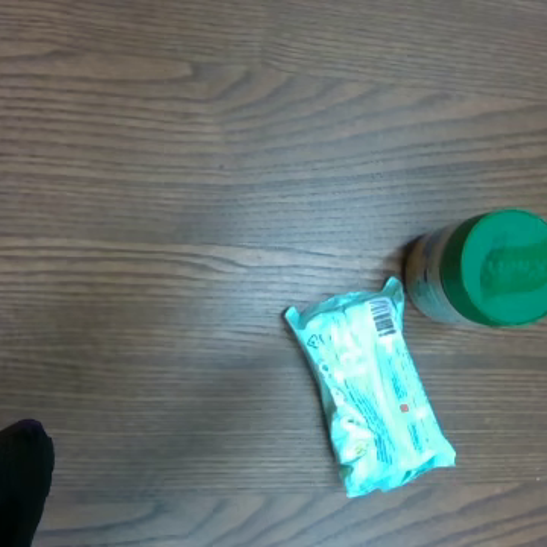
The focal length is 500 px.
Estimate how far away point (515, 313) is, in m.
0.268
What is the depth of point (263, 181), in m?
0.333
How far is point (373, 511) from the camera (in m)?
0.333
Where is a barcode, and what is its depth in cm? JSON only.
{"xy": [379, 304], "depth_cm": 32.0}
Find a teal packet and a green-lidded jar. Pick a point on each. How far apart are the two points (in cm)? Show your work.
Teal packet: pixel (389, 441), depth ≈ 30.9 cm
Green-lidded jar: pixel (486, 265), depth ≈ 26.7 cm
Difference in the image plane ≈ 11.9 cm
Depth difference = 30.9 − 26.7 = 4.2 cm
Distance = √(difference in the image plane² + depth difference²) = √(11.9² + 4.2²) = 12.6 cm
